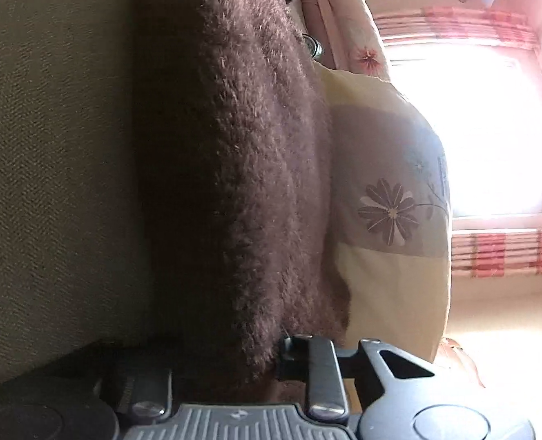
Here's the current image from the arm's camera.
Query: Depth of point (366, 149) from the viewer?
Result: 500 mm.
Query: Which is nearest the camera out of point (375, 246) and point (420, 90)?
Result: Point (375, 246).
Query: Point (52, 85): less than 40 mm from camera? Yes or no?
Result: No.
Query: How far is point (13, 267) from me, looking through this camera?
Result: 64 mm.
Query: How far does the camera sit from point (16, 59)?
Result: 61 mm.
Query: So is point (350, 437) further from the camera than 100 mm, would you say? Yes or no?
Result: No.
